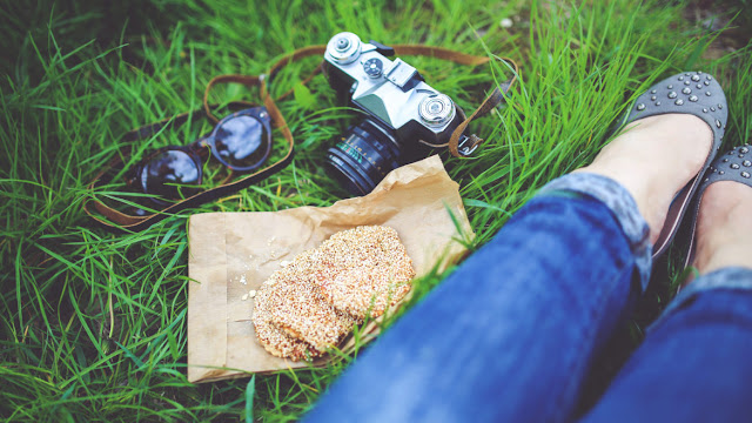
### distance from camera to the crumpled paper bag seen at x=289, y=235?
Around 17.2 in

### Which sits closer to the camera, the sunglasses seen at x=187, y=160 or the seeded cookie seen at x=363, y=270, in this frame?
The seeded cookie

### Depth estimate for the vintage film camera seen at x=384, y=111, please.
Around 16.7 in

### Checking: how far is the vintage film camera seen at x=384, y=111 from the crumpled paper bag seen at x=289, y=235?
Around 5.1 in

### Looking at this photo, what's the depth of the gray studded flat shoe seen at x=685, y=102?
Around 17.5 in

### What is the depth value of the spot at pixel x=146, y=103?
Around 20.5 in

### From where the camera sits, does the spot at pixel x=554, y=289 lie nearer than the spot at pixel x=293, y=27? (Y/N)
Y

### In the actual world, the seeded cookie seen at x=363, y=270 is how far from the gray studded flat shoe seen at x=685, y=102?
Around 12.1 in

